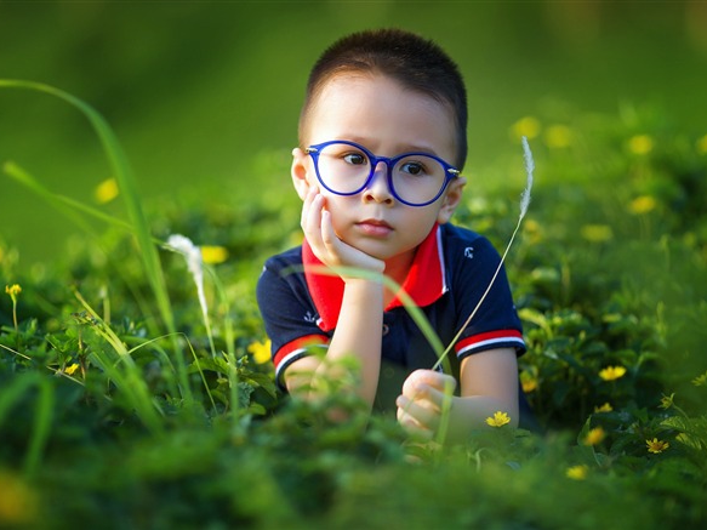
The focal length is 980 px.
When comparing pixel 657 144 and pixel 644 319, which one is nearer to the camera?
pixel 644 319

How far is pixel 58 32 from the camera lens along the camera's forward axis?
862 centimetres

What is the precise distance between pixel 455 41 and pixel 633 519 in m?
7.66

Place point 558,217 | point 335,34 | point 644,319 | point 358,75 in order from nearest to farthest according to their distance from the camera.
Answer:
point 358,75, point 644,319, point 558,217, point 335,34

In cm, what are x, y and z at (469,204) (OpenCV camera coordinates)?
(40, -21, 331)

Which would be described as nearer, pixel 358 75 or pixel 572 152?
pixel 358 75

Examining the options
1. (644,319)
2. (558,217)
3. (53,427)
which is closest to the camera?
(53,427)

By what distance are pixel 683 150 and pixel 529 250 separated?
139 cm

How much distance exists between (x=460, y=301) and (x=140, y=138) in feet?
16.9

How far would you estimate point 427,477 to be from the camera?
1367 mm

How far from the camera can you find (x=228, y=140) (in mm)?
7191

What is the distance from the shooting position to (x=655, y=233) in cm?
382

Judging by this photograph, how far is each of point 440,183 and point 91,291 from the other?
1727 millimetres

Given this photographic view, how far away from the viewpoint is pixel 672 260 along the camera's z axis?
331cm

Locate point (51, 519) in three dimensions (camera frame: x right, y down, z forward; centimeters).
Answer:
(-36, 31, 118)

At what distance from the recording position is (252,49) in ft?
28.2

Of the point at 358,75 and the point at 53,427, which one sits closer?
the point at 53,427

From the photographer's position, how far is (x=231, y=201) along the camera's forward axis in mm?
4613

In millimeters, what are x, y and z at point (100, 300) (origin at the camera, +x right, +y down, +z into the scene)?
(-813, 113, 3128)

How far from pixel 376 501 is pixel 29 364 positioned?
0.96 m

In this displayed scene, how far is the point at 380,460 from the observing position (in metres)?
1.67

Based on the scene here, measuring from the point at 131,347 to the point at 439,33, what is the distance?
6.98 meters

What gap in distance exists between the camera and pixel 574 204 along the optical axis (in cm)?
411
